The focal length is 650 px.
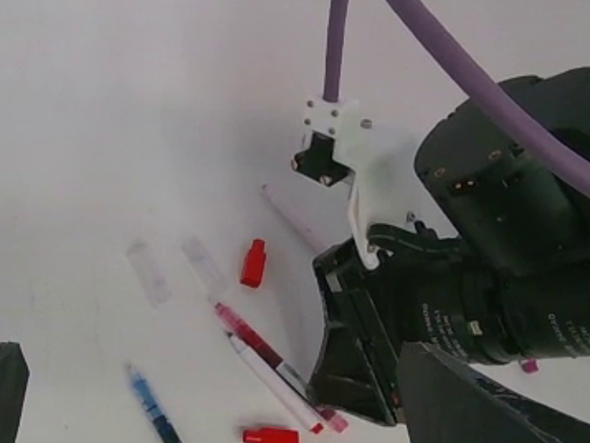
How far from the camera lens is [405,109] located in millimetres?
593

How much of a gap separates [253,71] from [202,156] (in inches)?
4.15

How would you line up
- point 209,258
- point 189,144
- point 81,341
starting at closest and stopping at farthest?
point 81,341 → point 209,258 → point 189,144

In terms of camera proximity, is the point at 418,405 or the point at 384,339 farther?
the point at 384,339

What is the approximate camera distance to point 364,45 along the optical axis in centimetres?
61.9

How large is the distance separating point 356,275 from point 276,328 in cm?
13.6

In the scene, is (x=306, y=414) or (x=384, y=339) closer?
(x=384, y=339)

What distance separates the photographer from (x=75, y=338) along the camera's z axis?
38.5 cm

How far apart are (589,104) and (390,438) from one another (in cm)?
27.1

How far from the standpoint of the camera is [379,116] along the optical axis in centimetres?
57.6

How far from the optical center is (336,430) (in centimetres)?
41.0

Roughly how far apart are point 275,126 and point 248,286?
14.9cm

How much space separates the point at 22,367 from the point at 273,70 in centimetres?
45.5

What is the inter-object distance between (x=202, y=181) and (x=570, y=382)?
31.5cm

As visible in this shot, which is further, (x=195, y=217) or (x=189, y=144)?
(x=189, y=144)

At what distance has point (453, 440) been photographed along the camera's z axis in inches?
4.62

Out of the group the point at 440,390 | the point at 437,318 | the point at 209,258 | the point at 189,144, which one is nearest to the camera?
the point at 440,390

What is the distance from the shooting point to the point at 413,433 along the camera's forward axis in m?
0.141

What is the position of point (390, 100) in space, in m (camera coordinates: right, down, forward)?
(0.082, -0.106, 0.593)

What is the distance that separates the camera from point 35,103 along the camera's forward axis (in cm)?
46.4

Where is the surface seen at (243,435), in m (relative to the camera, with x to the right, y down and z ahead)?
(-0.031, 0.131, 0.383)

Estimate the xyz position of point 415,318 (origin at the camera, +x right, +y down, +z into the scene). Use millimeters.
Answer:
(57, 46, 312)

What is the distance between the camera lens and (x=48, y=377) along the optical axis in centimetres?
36.7
